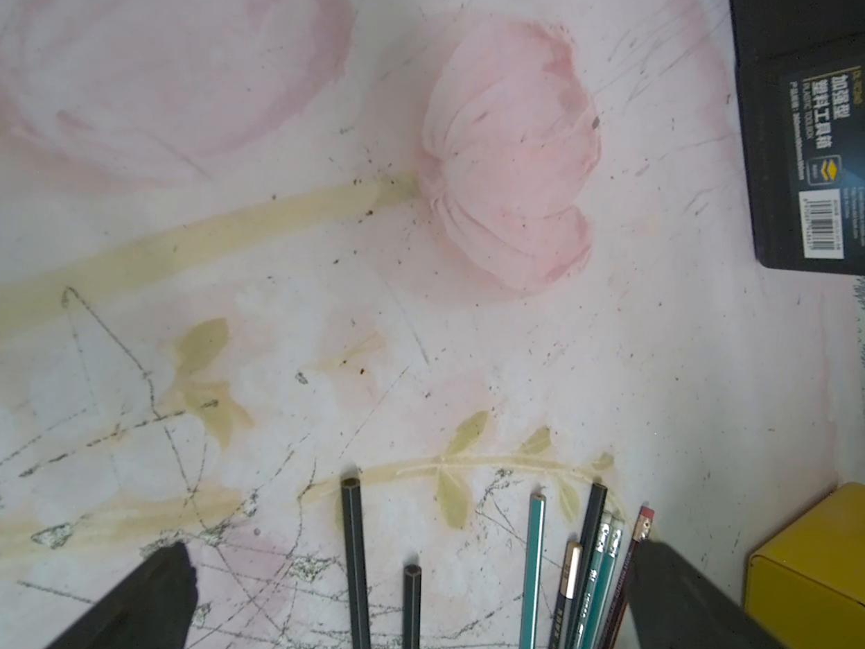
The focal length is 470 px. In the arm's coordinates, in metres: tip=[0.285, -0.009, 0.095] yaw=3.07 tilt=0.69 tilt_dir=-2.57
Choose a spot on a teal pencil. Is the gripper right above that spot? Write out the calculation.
Teal pencil: pixel (539, 500)
Spot straight below the gripper: (286, 450)
Offset right in the image ≈ 0.124 m
Offset up in the image ≈ -0.047 m
Image right, in the arm's axes = (cos(yaw), sin(yaw)) = (cos(3.07), sin(3.07)) = (-0.997, 0.072)
Image up, in the arm's axes = (-sin(yaw), cos(yaw)) = (-0.072, -0.997)
Move = offset right · image right + offset up · image up = 0.124 · (-0.997, 0.072) + (-0.047) · (-0.072, -0.997) = (-0.120, 0.056) m
New position = tip + move = (0.285, -0.009) + (-0.120, 0.056) = (0.165, 0.047) m
Length of the move = √((-0.120)² + 0.056²) = 0.132 m
Lined up (within 0.02 m)? 0.132 ≥ 0.02, so no
